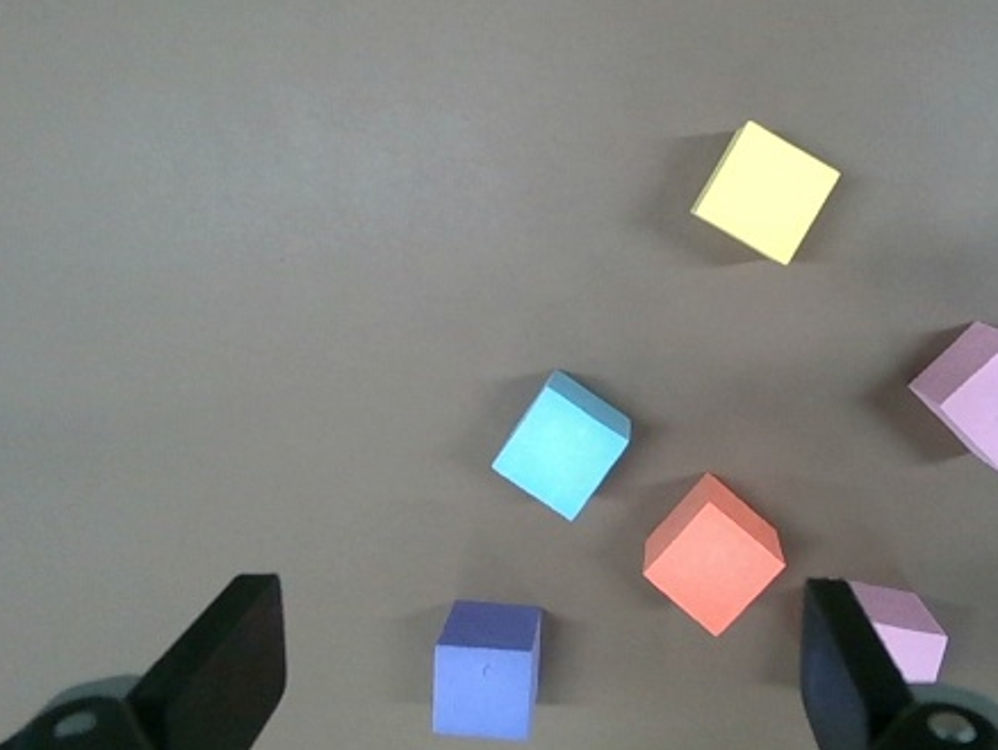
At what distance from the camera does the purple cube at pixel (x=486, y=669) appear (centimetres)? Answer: Somewhere near 54.4 centimetres.
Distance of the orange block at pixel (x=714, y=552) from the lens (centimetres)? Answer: Roughly 52.7 centimetres from the viewpoint.
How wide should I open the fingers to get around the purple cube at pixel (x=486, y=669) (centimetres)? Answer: My estimate is 6.5 centimetres.
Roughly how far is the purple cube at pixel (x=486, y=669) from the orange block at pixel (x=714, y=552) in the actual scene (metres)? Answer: Roughly 0.160 metres in a straight line.
